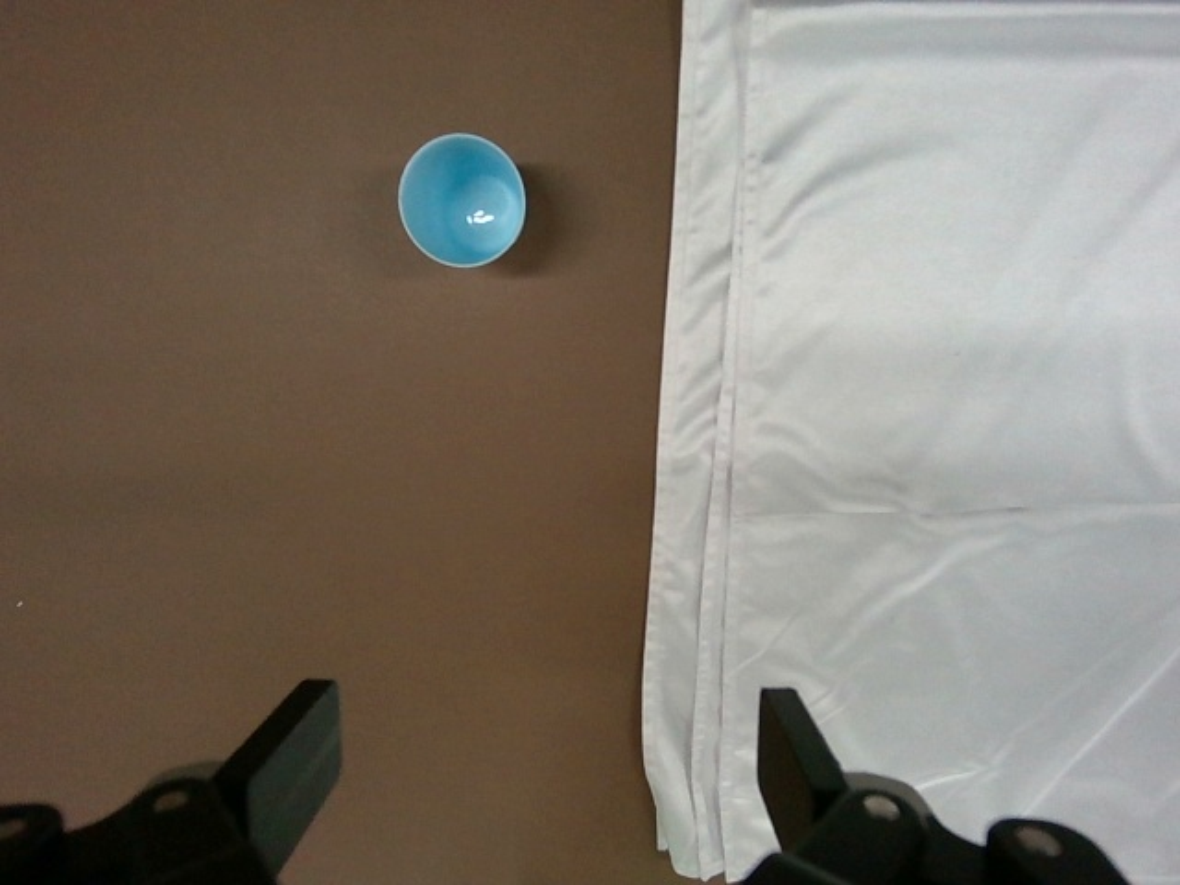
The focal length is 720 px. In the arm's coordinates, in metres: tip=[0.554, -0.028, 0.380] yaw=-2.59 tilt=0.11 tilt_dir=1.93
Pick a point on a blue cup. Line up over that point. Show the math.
Blue cup: pixel (461, 192)
Where the gripper would land: (592, 436)
Error right in the picture ≈ -0.088 m
Error up in the picture ≈ 0.176 m
Picture right, in the arm's axes = (cos(yaw), sin(yaw)) = (cos(-2.59), sin(-2.59)) = (-0.852, -0.524)
Picture up, in the arm's axes = (-sin(yaw), cos(yaw)) = (0.524, -0.852)
Move = error right * picture right + error up * picture up = -0.088 * (-0.852, -0.524) + 0.176 * (0.524, -0.852) = (0.167, -0.104) m
Target = tip + move = (0.554, -0.028) + (0.167, -0.104) = (0.721, -0.132) m
Distance to move = sqrt(0.167^2 + (-0.104)^2) = 0.197 m
Lined up to begin with (within 0.02 m)? 0.197 >= 0.02, so no
